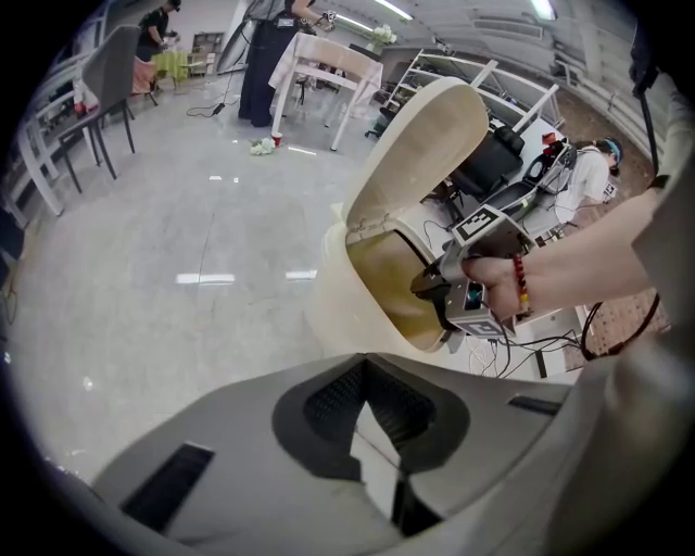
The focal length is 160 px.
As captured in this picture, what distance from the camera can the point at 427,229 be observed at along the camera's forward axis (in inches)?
45.52

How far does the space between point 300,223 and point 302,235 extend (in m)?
0.068

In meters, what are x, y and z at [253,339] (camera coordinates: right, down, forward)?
(-0.303, 0.191, 0.414)

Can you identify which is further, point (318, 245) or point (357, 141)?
point (357, 141)

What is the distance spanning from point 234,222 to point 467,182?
1.543 m

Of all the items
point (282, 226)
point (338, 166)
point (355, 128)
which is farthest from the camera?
point (355, 128)

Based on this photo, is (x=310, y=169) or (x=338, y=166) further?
(x=338, y=166)

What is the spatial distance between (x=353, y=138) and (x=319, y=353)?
2.000 meters

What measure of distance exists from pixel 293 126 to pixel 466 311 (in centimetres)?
184.5

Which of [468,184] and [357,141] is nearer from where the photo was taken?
[468,184]

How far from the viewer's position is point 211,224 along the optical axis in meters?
0.499

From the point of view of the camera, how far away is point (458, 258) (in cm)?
15.8

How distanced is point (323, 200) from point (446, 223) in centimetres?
116.7

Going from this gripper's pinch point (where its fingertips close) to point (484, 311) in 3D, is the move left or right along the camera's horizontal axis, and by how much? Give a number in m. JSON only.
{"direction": "right", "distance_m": 0.109}

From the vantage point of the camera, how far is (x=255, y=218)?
59.6 cm

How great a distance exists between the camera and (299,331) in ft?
1.584

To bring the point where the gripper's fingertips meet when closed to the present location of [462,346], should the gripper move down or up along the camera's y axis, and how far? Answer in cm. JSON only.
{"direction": "down", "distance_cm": 35.2}

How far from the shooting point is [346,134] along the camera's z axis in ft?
4.911

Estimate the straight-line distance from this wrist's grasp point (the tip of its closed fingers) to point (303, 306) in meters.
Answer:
0.462

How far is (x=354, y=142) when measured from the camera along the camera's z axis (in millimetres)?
1431

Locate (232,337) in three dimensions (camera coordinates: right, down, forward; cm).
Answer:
(-35.9, 18.3, 39.0)

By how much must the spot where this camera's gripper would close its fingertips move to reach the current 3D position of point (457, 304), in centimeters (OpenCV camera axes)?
(9.5, -2.2, 4.3)

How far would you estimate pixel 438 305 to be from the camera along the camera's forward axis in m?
0.230

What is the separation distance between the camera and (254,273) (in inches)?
19.82

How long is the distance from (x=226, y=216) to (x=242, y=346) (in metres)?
0.507

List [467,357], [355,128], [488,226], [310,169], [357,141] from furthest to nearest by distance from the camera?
1. [355,128]
2. [357,141]
3. [310,169]
4. [467,357]
5. [488,226]

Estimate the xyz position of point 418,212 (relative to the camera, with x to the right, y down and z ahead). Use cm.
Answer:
(48.8, -49.5, 123.1)
